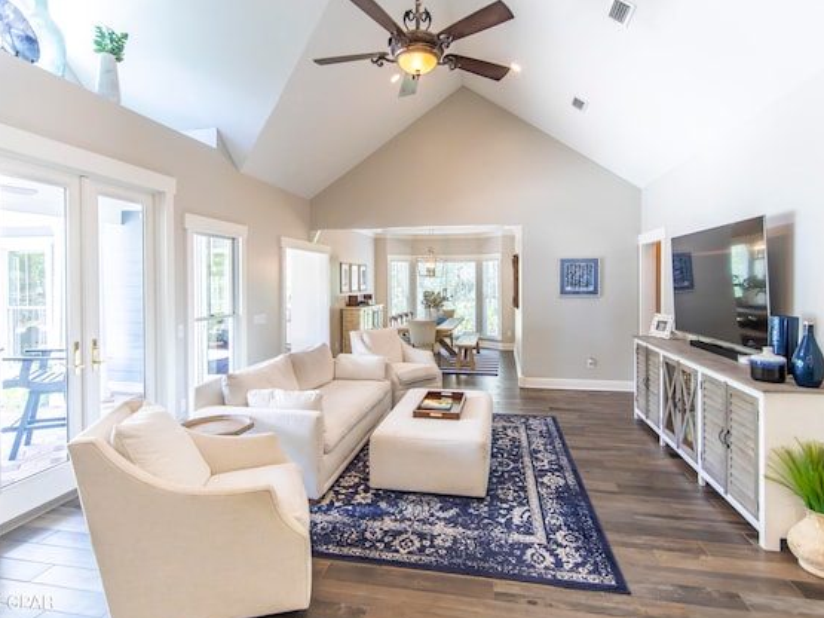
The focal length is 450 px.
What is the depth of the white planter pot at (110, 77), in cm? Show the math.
Edges: (106, 52), (108, 99)
Actual size ≈ 34.5 cm
Size in pixels = sqrt((108 - 106)^2 + (99 - 52)^2) = 47 px
Distance from the camera = focal length * actual size / size in pixels = 450 * 34.5 / 47 = 330.3 cm
